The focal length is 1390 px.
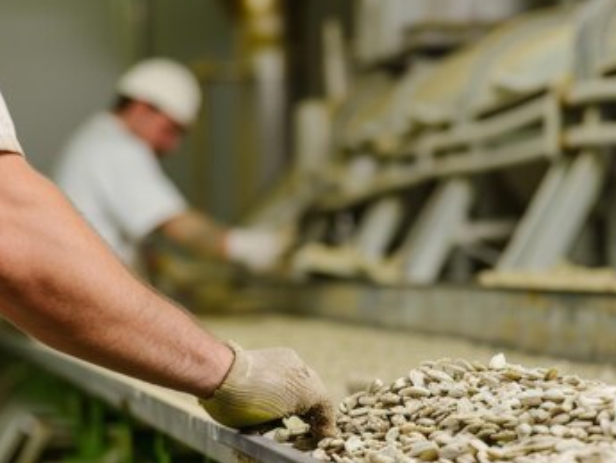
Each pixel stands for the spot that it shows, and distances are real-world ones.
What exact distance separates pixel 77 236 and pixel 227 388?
14.0 inches

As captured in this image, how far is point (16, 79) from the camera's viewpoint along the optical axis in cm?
945

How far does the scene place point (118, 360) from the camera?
1.66 m

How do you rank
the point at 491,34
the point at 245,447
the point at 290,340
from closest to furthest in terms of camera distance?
the point at 245,447 → the point at 290,340 → the point at 491,34

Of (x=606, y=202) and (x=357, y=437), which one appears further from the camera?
(x=606, y=202)

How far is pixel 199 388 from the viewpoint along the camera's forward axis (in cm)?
181

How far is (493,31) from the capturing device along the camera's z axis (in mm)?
6306

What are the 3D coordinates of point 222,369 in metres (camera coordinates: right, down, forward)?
(-0.11, 0.18, 1.82)

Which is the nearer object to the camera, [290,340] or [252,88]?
[290,340]

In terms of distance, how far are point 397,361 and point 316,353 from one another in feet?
1.62

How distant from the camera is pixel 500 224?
17.3 feet

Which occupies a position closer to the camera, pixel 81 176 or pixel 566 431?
pixel 566 431

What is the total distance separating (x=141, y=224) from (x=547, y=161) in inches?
70.9

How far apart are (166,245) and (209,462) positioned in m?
6.79

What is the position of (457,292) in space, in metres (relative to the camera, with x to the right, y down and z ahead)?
(0.44, 0.18, 4.10)

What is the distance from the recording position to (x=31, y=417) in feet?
18.4

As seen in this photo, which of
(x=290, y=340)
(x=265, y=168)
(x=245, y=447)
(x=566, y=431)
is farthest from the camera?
(x=265, y=168)

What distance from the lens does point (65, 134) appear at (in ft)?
31.3

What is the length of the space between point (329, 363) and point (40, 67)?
21.3 feet

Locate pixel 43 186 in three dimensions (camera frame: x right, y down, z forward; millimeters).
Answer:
(-299, -50, 1601)

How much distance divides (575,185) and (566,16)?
1.28 m

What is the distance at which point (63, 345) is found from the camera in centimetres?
164

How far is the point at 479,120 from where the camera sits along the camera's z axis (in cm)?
520
